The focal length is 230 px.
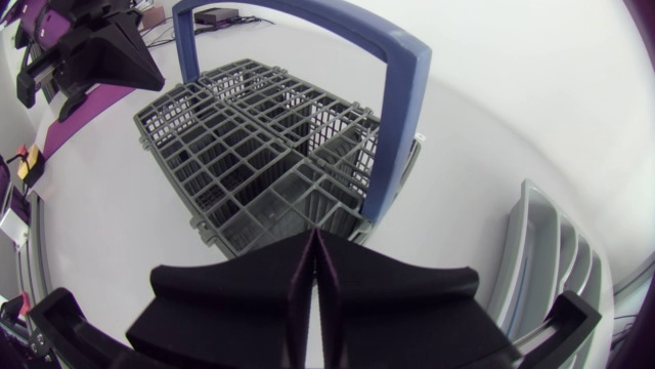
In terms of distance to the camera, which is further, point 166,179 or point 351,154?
point 166,179

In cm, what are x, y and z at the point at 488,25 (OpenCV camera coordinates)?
(39.1, -33.9, 34.4)

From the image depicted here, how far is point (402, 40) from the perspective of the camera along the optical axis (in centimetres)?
6.0

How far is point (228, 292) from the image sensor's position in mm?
43

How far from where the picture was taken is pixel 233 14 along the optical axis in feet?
2.522

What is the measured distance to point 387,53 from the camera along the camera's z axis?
0.063 m

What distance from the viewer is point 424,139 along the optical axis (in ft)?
1.171

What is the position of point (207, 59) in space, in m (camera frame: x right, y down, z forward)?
(-0.296, -0.301, 0.518)

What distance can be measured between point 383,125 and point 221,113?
0.140 metres

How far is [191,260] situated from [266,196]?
150 millimetres

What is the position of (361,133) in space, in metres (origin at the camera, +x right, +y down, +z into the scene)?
(0.032, -0.029, 0.168)

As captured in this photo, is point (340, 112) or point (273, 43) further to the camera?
point (273, 43)

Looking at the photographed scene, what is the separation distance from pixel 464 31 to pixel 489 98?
0.181 m

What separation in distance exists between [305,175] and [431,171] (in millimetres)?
242

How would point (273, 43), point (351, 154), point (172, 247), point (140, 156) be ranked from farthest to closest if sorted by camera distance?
point (273, 43) > point (140, 156) > point (172, 247) > point (351, 154)

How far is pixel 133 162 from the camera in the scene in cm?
28.2

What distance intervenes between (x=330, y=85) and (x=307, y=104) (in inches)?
11.32

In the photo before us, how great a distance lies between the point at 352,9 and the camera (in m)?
0.065

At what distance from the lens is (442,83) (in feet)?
1.715

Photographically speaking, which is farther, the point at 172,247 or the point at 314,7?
the point at 172,247

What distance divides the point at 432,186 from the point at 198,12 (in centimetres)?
116.7

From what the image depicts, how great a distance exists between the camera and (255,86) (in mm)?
203

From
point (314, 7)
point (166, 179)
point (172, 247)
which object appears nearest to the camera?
point (314, 7)
